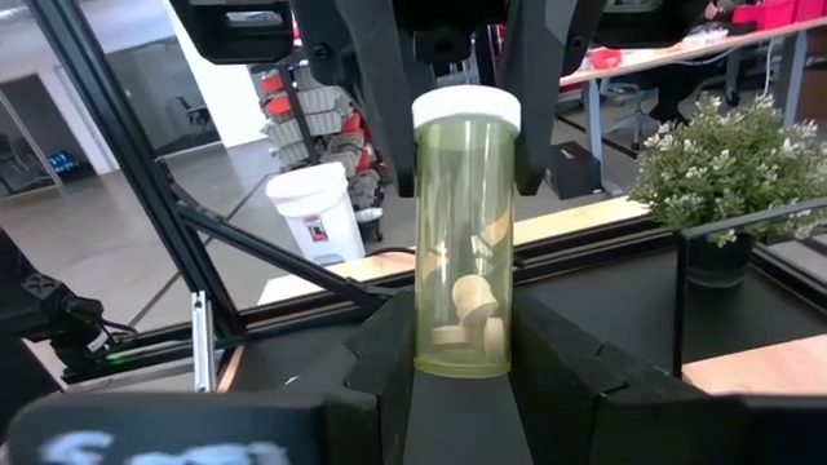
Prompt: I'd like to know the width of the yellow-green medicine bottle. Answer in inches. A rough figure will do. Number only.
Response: 1

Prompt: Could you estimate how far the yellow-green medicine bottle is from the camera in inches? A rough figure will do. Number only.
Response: 4

